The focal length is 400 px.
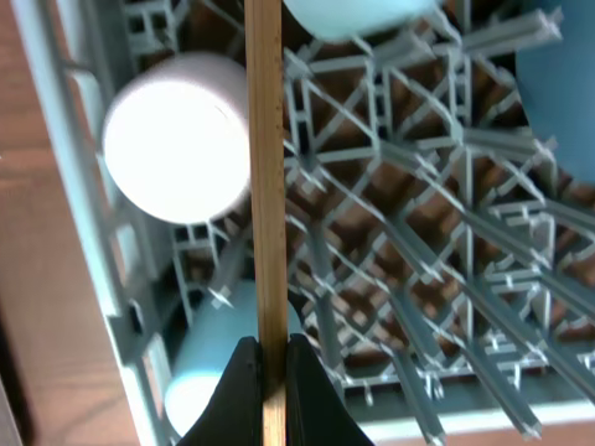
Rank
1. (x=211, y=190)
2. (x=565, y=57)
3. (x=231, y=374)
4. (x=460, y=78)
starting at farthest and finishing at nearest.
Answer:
(x=460, y=78)
(x=565, y=57)
(x=211, y=190)
(x=231, y=374)

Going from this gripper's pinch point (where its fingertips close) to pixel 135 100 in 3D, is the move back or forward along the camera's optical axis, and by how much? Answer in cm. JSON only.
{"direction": "forward", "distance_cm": 4.4}

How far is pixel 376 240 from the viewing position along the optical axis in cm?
27.6

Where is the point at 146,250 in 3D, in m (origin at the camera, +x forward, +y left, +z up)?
(0.232, 0.088, -0.016)

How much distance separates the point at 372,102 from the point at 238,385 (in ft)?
0.703

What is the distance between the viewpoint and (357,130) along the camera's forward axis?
10.27 inches

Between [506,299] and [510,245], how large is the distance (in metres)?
0.095

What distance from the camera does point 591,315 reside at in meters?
0.246

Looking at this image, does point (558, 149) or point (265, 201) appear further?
point (558, 149)

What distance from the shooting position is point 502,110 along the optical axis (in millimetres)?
255

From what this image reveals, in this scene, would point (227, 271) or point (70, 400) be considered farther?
point (70, 400)

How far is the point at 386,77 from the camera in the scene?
0.808 ft

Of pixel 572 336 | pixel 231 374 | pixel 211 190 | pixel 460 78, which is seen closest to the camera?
pixel 231 374

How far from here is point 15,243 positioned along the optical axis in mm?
290

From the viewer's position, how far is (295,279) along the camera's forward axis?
0.941 ft

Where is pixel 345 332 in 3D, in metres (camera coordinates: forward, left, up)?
(0.304, -0.036, -0.082)

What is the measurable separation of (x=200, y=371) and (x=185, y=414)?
0.026 meters

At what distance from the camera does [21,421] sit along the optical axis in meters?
0.336

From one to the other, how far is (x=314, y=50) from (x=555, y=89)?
0.422ft

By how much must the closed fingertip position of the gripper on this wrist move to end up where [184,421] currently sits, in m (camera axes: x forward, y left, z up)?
(0.115, 0.056, -0.071)

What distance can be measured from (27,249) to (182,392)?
0.180 m

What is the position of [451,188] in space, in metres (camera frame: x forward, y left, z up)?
(0.277, -0.104, 0.023)

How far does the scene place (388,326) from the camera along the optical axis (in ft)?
1.021

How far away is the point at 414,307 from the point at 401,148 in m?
0.106

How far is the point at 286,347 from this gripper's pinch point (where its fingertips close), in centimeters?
0.8

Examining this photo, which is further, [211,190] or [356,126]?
[356,126]

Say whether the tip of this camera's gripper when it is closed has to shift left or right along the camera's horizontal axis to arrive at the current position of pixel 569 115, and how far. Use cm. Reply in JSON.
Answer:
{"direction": "right", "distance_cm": 13.6}
